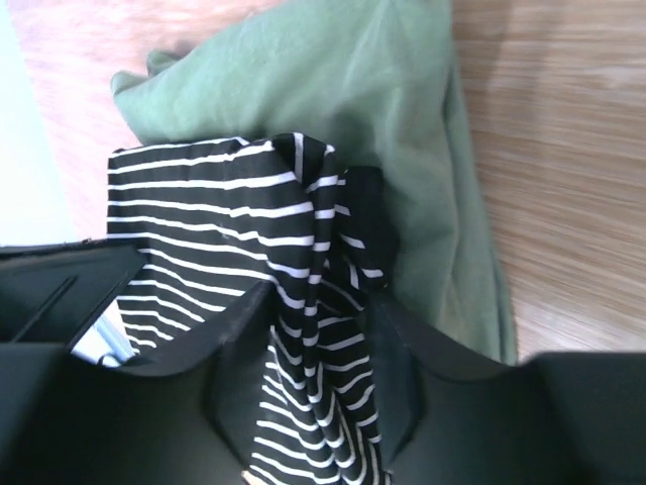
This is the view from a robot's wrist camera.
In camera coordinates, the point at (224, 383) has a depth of 8.2 cm.
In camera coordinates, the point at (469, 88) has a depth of 13.6 cm.
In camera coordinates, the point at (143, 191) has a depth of 21.1 cm.
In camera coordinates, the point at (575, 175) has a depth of 12.2 cm.
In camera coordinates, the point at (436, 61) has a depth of 11.0 cm.
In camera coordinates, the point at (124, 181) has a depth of 22.3 cm.
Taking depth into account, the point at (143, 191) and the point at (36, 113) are 51.9 cm apart.
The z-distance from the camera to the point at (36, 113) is 57.9 cm.
